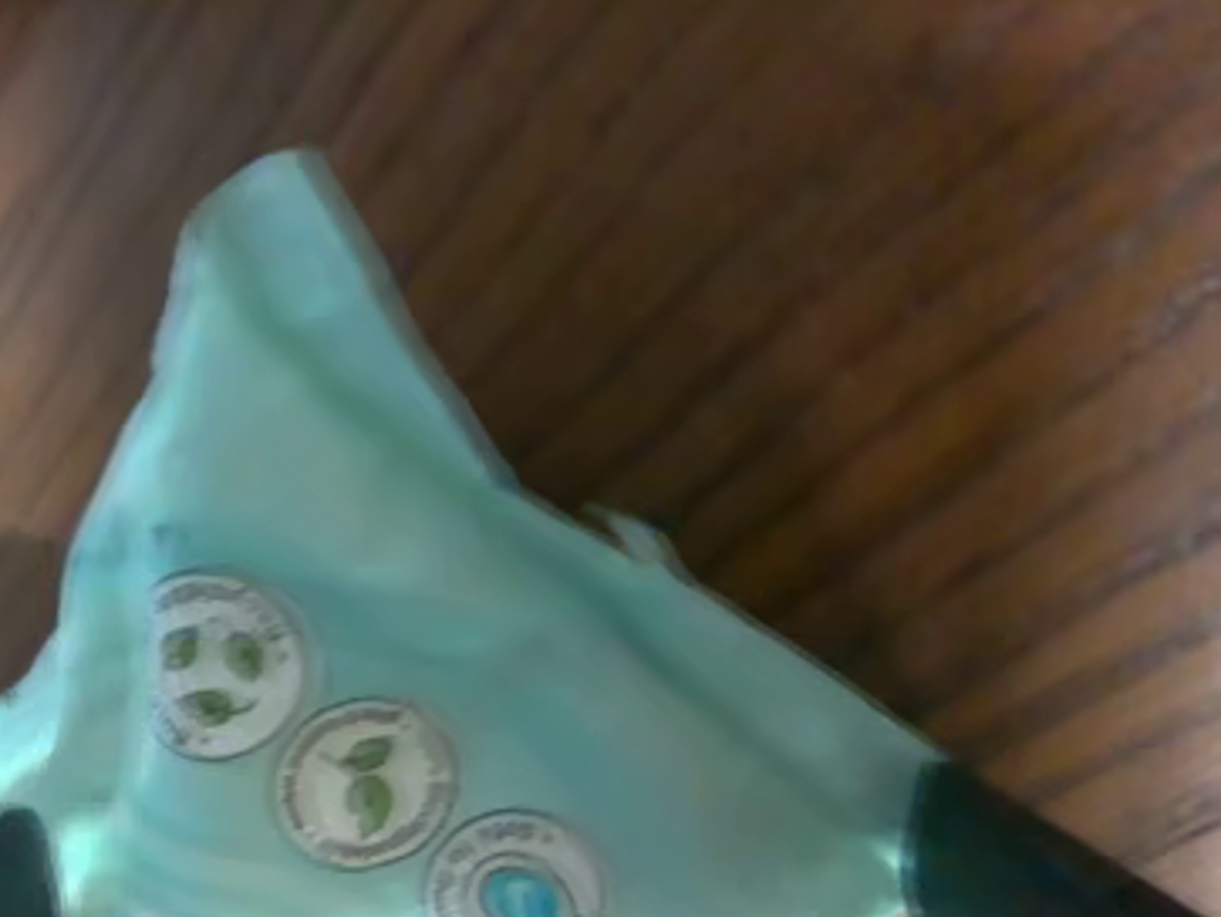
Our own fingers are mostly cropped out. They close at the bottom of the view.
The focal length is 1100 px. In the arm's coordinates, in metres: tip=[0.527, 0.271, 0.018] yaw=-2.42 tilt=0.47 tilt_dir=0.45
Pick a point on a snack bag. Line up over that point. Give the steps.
Snack bag: at (453, 793)
Where the gripper would land: (453, 889)
Gap right in the picture ≈ 0.001 m
Gap up in the picture ≈ 0.011 m
Picture right, in the arm's axes = (cos(yaw), sin(yaw)) = (cos(-2.42), sin(-2.42)) = (-0.751, -0.661)
Picture up, in the arm's axes = (-sin(yaw), cos(yaw)) = (0.661, -0.751)
Move = gap right × picture right + gap up × picture up = 0.001 × (-0.751, -0.661) + 0.011 × (0.661, -0.751) = (0.007, -0.009) m
Target = tip + move = (0.527, 0.271) + (0.007, -0.009) = (0.534, 0.262) m
Length of the move = √(0.007² + (-0.009)²) = 0.011 m
Lined up to begin with (within 0.02 m)? 0.011 < 0.02, so yes
